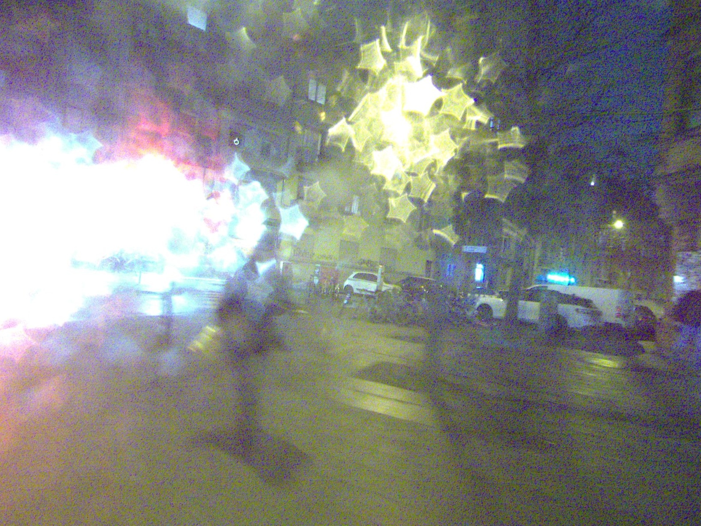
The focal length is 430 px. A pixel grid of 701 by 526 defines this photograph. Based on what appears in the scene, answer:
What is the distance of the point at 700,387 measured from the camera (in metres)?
7.41

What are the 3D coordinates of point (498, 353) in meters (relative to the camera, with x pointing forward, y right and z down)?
(8.98, 3.05, 1.80)

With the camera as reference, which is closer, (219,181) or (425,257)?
(219,181)

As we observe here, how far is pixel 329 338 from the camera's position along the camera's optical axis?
8.51 m

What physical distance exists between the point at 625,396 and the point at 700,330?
162 inches

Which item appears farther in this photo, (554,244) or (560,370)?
(554,244)

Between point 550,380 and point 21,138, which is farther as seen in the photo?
point 21,138

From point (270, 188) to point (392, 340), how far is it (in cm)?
2018

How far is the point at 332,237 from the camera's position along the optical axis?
29.7 m

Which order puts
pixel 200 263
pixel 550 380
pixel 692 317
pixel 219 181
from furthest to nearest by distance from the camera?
pixel 219 181
pixel 200 263
pixel 692 317
pixel 550 380

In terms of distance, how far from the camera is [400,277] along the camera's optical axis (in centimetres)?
3419

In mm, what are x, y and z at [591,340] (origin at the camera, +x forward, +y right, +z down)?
(13658, 7532, 2336)

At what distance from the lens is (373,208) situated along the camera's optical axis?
3192 centimetres

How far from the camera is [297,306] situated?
11.8 feet

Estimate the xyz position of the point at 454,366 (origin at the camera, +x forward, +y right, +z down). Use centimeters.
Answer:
(706, 168, 163)

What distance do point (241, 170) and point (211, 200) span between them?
2637 millimetres

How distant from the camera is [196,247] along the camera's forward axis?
23512 mm

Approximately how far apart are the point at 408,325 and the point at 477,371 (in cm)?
627

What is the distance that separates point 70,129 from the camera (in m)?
19.6

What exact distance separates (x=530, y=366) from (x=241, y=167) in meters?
20.5

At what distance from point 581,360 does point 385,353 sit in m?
4.42

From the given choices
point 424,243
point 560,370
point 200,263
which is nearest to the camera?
point 560,370

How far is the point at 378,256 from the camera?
107ft
